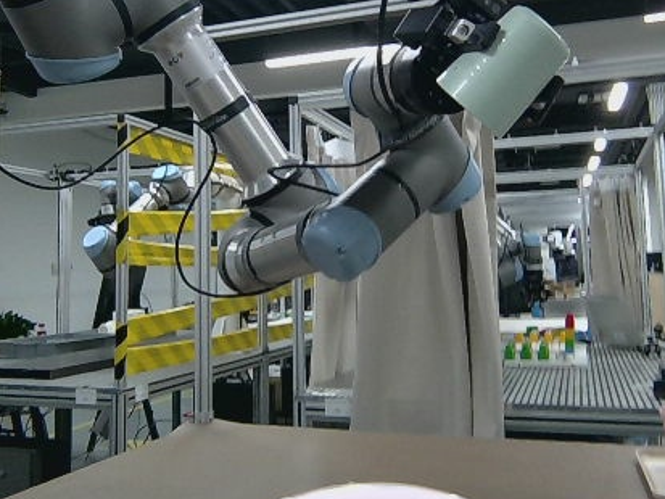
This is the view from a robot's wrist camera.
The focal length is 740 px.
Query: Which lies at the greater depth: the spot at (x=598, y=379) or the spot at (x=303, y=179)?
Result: The spot at (x=598, y=379) sits farther back.
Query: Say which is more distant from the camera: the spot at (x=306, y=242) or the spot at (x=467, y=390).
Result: It's the spot at (x=467, y=390).
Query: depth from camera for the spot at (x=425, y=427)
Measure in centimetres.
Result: Maybe 206.8 cm.
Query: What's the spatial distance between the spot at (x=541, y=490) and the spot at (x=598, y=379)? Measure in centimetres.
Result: roughly 141.4 cm
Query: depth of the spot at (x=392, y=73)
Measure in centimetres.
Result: Approximately 81.3 cm.
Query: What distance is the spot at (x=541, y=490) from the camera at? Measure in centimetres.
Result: Approximately 115.7 cm.
